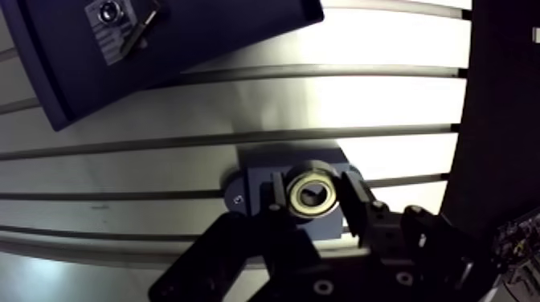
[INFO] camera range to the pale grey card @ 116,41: 19.4 centimetres
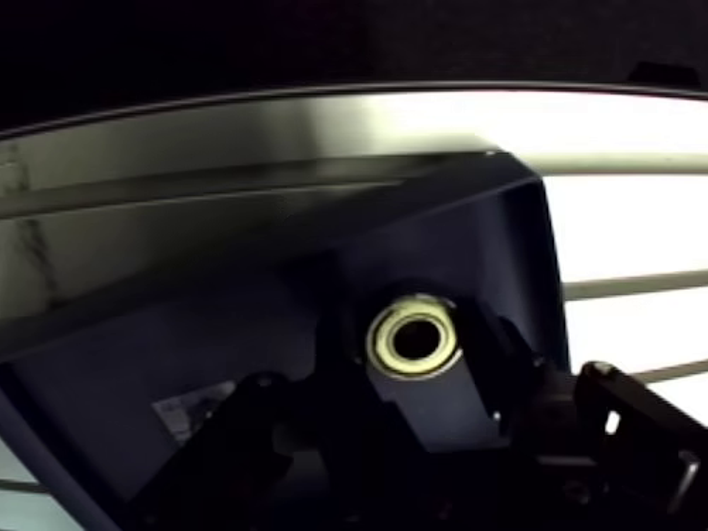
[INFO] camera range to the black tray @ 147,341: 18.3 centimetres
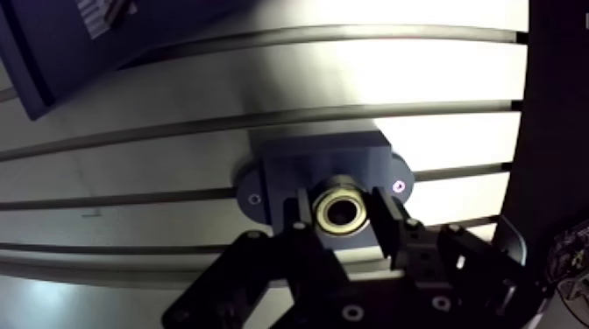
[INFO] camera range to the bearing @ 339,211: 18.0 centimetres
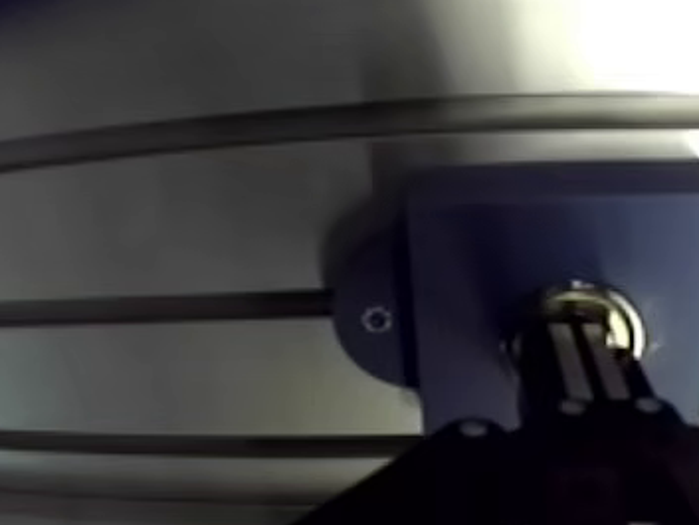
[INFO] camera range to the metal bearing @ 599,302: 16.6 centimetres
